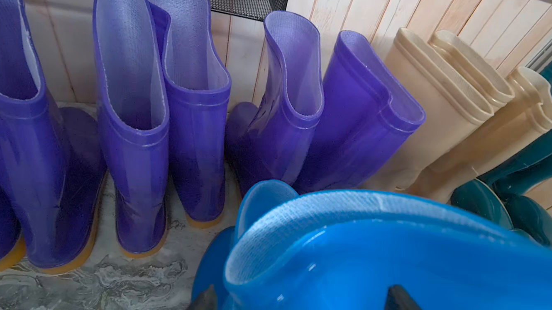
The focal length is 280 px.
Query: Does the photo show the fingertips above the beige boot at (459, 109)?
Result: No.
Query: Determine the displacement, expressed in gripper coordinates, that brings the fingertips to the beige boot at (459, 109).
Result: Move the gripper 186 mm to the right, 30 mm down and 245 mm forward.
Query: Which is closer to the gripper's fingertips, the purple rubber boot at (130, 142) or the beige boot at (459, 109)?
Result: The purple rubber boot is the closer one.
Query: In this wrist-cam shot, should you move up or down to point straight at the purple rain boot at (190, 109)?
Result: Camera frame says up.
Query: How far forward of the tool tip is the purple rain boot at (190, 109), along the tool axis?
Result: Something like 141 mm.
